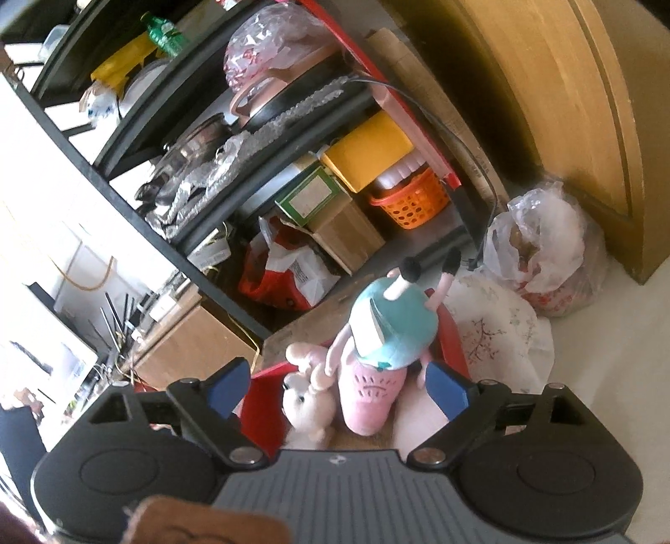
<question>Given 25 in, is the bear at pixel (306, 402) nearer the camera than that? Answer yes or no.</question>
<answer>yes</answer>
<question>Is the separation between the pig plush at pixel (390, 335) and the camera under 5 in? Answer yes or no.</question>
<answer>no</answer>
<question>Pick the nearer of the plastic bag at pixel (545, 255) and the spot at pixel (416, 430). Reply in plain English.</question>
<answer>Checking the plastic bag at pixel (545, 255) against the spot at pixel (416, 430), the one with less depth is the spot at pixel (416, 430).</answer>
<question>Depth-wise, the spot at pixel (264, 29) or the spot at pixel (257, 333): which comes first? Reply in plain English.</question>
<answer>Comparing how far the spot at pixel (264, 29) and the spot at pixel (257, 333) are from the camera, the nearer is the spot at pixel (264, 29).</answer>
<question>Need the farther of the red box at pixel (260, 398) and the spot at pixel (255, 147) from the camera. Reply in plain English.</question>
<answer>Measured from the camera, the farther of the red box at pixel (260, 398) and the spot at pixel (255, 147) is the spot at pixel (255, 147).</answer>
